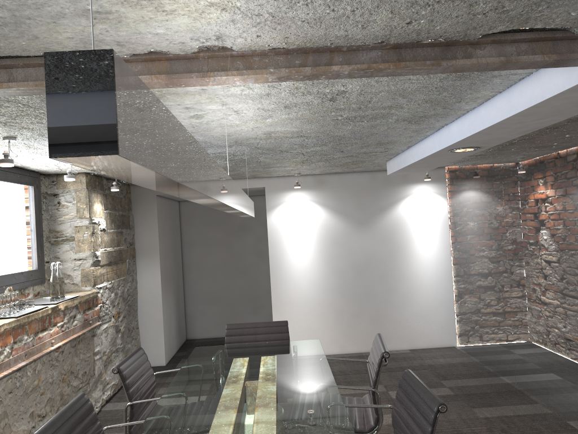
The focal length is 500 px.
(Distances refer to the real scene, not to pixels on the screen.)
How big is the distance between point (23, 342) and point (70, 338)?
2.00 feet

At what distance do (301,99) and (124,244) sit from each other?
3737 millimetres

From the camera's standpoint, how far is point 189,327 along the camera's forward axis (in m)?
7.26

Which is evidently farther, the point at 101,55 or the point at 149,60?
the point at 149,60

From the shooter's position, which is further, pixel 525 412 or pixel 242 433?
pixel 525 412

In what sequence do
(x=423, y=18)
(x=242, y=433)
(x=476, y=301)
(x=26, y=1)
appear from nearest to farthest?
(x=26, y=1), (x=423, y=18), (x=242, y=433), (x=476, y=301)

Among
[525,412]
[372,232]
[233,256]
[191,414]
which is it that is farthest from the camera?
[233,256]

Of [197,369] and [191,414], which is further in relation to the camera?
[197,369]

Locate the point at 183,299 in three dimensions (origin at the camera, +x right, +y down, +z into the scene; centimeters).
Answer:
(-152, 119, 718)

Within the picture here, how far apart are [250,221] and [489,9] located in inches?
235

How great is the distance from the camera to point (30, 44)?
1543 millimetres

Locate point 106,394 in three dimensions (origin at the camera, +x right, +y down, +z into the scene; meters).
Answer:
(-1.70, 1.65, 4.66)

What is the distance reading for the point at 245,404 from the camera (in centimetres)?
239

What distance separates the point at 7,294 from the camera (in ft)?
11.0

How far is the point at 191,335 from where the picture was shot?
7260mm

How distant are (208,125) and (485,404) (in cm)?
315

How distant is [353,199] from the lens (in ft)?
19.6

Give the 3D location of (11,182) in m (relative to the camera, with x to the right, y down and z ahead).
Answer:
(-2.18, -0.27, 3.92)

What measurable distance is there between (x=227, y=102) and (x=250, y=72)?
0.70 m

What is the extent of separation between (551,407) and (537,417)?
0.25 m

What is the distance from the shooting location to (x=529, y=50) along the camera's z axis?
5.78ft

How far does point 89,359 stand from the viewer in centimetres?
428

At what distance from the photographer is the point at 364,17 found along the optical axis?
1.49 meters
